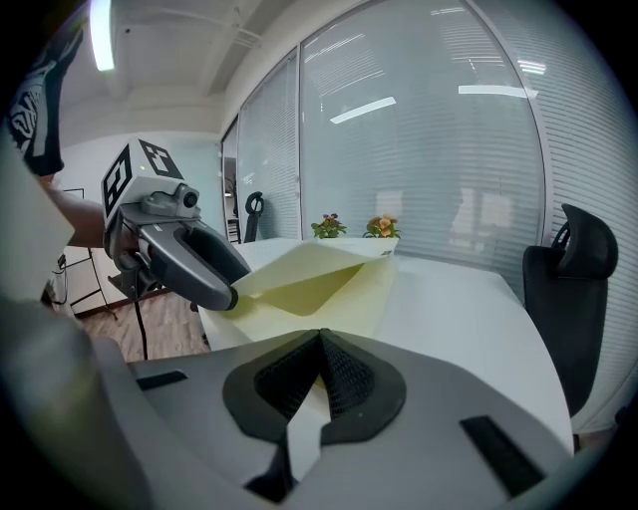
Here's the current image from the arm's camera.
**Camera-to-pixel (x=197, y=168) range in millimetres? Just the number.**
1747

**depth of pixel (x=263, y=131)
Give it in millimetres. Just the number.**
1007

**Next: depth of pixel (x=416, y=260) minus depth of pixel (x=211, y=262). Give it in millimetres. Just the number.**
308

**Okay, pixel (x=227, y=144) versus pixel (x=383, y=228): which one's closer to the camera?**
pixel (x=383, y=228)

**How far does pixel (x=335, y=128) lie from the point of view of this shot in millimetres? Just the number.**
609

